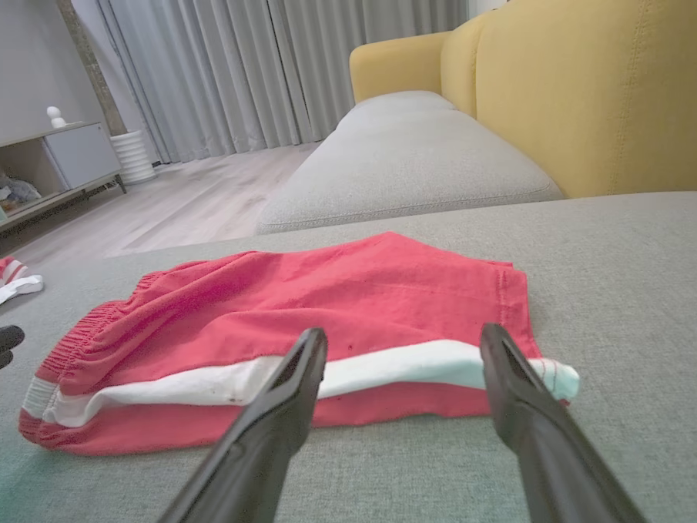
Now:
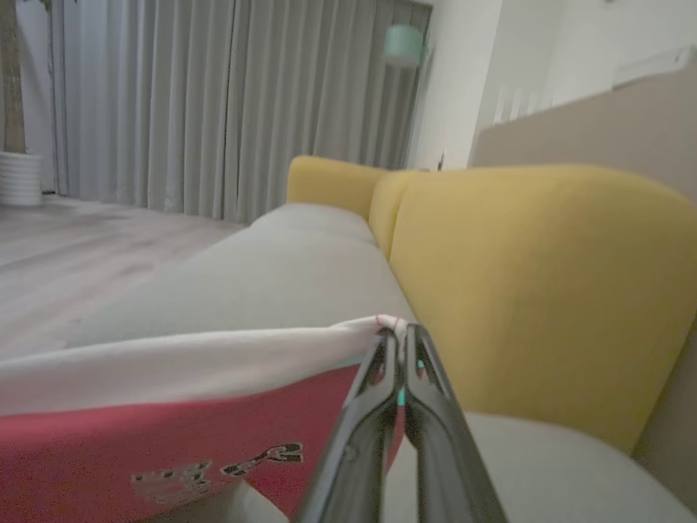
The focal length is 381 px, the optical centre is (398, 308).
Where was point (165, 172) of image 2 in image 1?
[240, 113]
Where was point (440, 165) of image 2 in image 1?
[507, 0]
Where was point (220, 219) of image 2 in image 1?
[300, 143]
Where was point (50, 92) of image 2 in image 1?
[122, 69]
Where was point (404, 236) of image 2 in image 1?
[489, 87]
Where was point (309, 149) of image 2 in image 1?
[363, 41]
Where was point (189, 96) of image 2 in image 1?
[236, 25]
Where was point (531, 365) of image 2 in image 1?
[654, 143]
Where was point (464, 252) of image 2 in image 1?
[564, 59]
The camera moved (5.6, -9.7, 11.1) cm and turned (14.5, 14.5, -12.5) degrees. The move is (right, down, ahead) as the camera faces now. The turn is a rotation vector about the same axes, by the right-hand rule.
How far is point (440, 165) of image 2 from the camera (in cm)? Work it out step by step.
Match in image 1: (507, 0)
Lens distortion: too large to triangulate
Depth by eye ≈ 221.0 cm
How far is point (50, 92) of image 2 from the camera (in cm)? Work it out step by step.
Match in image 1: (122, 69)
Lens distortion: too large to triangulate
Depth by eye ≈ 297.8 cm
